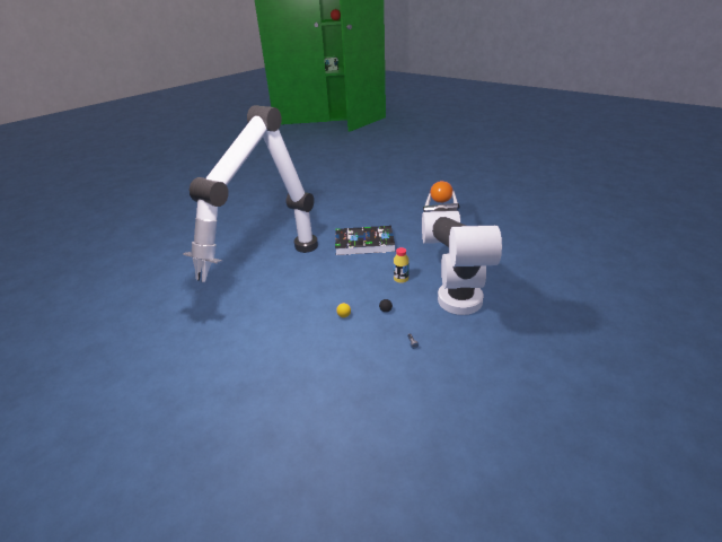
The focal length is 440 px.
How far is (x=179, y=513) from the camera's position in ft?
2.79

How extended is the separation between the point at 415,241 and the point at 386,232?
115 mm

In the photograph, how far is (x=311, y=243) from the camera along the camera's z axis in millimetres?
1608

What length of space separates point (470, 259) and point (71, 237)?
5.357 feet

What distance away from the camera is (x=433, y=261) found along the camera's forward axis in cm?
153.2

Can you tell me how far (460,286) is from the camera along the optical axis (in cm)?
125.3

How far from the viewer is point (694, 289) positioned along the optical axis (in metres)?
1.34

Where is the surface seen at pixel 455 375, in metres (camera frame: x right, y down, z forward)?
(0.236, 0.262, 1.103)

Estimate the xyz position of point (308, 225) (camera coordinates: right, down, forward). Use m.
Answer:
(-0.189, -0.164, 1.584)

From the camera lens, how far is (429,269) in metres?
1.49

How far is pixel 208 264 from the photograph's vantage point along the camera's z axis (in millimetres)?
1198

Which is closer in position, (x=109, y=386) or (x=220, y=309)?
(x=109, y=386)

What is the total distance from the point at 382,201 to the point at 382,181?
0.23m

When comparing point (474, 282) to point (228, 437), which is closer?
point (228, 437)

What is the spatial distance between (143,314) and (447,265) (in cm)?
93.8

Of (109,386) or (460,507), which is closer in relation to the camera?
(460,507)

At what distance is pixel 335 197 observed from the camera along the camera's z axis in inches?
79.03

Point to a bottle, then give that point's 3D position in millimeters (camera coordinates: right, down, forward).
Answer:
[401,265], at (127, -16, 1400)

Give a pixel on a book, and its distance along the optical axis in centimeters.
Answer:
(364, 239), 162.0 centimeters
